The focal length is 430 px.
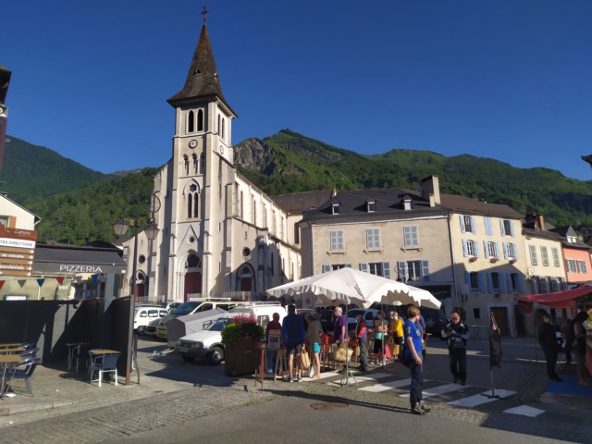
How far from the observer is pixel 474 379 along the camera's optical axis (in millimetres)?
10828

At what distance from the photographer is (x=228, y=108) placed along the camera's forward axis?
151 feet

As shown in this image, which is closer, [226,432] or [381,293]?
[226,432]

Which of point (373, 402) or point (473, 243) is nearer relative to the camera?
point (373, 402)

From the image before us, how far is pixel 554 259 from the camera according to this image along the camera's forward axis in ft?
115

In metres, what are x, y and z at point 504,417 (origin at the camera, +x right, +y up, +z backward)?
(3.46, -3.25, -7.14)

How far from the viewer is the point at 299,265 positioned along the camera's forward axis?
171 ft

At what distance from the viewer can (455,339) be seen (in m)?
10.0

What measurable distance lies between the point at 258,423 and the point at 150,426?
170 cm

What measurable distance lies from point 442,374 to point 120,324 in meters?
8.56

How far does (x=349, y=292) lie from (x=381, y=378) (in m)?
2.45

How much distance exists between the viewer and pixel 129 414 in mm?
7496

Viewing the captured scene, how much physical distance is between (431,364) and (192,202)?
32.1 metres

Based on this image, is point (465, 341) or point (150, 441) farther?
point (465, 341)

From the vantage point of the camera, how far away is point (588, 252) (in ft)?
131

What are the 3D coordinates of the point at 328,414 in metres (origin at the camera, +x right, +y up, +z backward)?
(0.56, -3.26, -7.28)

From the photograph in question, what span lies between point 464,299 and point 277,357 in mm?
22774

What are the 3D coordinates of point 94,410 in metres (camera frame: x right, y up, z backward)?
(-3.66, -3.42, -7.82)

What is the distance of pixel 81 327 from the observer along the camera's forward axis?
45.4 ft

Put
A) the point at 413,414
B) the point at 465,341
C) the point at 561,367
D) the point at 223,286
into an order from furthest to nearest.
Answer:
the point at 223,286 > the point at 561,367 > the point at 465,341 > the point at 413,414

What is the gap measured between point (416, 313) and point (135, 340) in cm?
738

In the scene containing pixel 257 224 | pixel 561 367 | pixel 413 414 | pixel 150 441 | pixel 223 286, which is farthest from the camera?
pixel 257 224

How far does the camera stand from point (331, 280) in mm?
11141
